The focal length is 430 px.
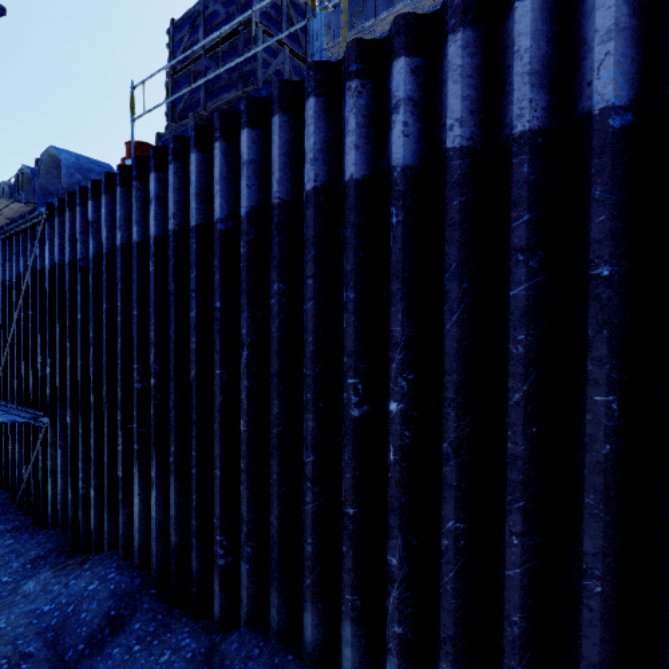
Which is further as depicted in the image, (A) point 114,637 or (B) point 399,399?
(A) point 114,637

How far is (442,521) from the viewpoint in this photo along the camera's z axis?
3.25 m

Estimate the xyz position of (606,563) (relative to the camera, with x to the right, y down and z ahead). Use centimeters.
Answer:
(174, 146, 254)

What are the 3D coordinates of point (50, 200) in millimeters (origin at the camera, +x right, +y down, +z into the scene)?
(-6795, -3195, 10966)

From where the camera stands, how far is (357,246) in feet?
12.8

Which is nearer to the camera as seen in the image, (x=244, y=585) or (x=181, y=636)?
(x=244, y=585)

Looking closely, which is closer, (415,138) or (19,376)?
(415,138)

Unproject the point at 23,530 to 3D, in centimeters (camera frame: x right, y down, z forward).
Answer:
(-641, 409, 905)

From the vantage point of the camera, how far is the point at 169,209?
5.94 metres

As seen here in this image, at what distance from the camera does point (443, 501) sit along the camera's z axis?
10.7 ft

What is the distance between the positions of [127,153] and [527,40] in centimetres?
729

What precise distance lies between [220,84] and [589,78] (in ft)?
18.6

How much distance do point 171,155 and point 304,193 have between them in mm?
2461

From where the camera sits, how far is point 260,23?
256 inches

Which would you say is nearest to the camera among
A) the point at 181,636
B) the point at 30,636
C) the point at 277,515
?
the point at 277,515

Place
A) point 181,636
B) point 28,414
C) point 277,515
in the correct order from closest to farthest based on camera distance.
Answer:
point 277,515
point 181,636
point 28,414

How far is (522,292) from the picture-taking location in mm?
2930

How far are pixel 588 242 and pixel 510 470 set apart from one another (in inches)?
63.7

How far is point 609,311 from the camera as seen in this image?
259 centimetres

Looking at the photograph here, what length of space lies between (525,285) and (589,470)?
1.29m

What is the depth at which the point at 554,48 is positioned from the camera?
2.98 m

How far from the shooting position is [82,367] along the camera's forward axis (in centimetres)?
774

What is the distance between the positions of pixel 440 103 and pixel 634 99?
4.53ft
